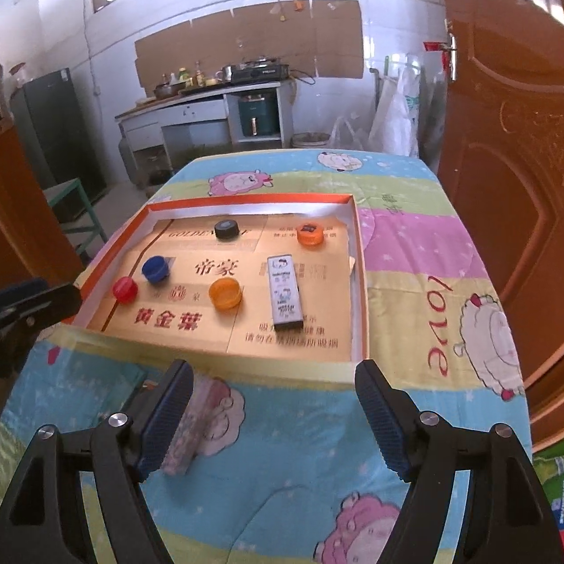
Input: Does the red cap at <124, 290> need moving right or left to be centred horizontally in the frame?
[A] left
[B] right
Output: [B]
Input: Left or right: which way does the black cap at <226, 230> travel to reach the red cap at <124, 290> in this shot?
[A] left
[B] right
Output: [A]
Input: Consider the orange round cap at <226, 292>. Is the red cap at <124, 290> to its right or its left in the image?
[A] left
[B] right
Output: [A]
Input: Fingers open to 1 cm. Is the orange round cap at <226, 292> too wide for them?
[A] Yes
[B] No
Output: [A]
